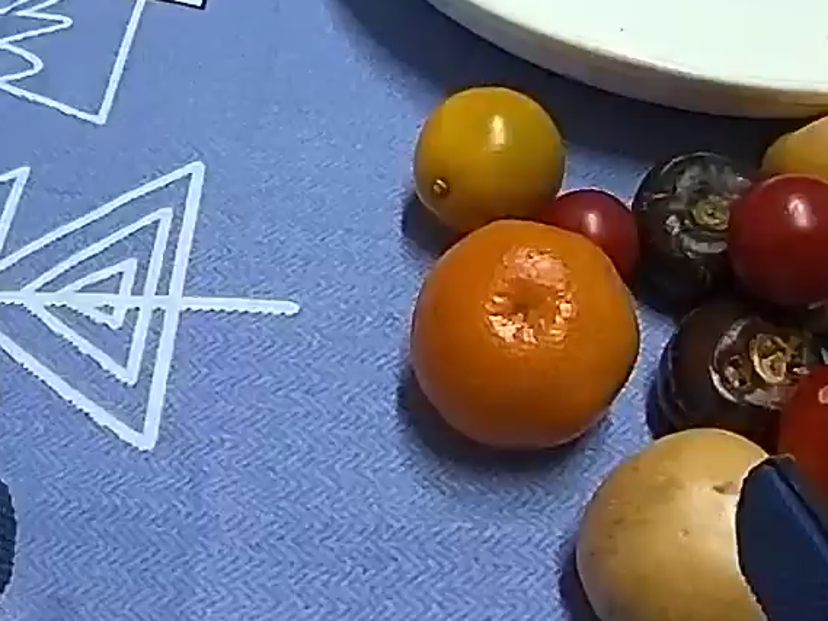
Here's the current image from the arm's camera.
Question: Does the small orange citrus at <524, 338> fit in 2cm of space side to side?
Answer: No

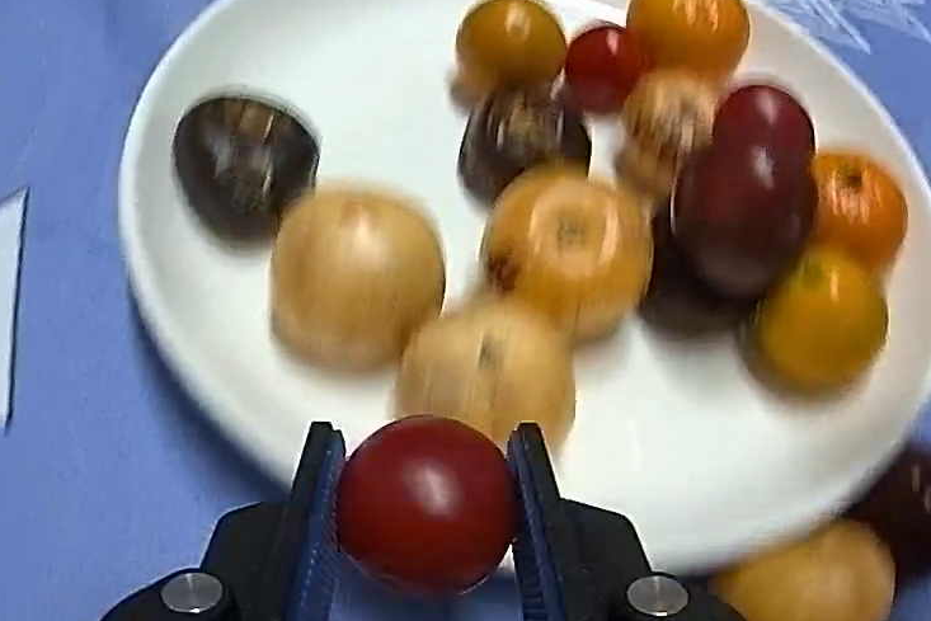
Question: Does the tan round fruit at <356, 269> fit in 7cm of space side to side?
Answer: Yes

